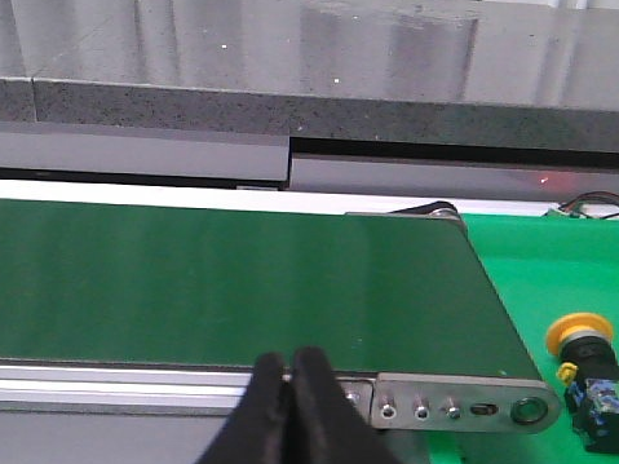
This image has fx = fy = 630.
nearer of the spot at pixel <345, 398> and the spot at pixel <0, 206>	The spot at pixel <345, 398>.
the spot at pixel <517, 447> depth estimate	337 mm.
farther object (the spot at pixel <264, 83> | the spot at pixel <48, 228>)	The spot at pixel <264, 83>.
